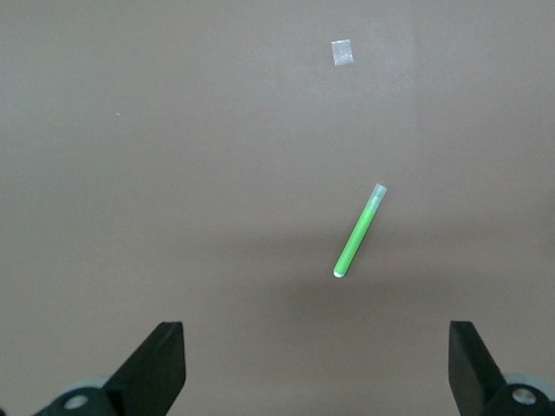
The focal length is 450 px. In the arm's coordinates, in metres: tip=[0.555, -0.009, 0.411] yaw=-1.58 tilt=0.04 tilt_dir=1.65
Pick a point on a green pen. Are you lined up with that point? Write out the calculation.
Green pen: at (359, 231)
Where the gripper would land: (351, 179)
Offset right in the image ~ 0.010 m
Offset up in the image ~ -0.065 m
Image right, in the arm's axes = (cos(yaw), sin(yaw)) = (cos(-1.58), sin(-1.58)) = (-0.009, -1.000)
Image up, in the arm's axes = (-sin(yaw), cos(yaw)) = (1.000, -0.009)
Move = offset right * image right + offset up * image up = 0.010 * (-0.009, -1.000) + (-0.065) * (1.000, -0.009) = (-0.065, -0.009) m
Goal = tip + move = (0.555, -0.009) + (-0.065, -0.009) = (0.490, -0.018) m
Length of the move = sqrt((-0.065)**2 + (-0.009)**2) = 0.066 m
Lined up (within 0.02 m)? 0.066 >= 0.02, so no
